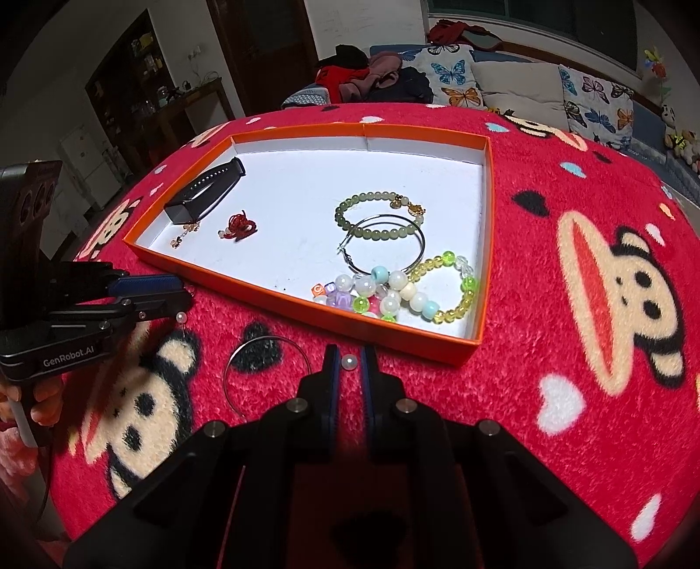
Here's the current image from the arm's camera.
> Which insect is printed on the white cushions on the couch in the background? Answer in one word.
Butterfly
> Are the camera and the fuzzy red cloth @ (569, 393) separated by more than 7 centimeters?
yes
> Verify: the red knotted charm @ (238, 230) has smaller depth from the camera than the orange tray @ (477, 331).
no
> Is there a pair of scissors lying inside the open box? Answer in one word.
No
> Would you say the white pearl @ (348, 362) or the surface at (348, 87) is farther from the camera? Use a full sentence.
Of the white pearl @ (348, 362) and the surface at (348, 87), the more remote from the camera is the surface at (348, 87).
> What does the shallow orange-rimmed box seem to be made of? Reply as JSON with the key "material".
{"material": "cardboard"}
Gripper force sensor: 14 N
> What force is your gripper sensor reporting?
It reads 14 N.
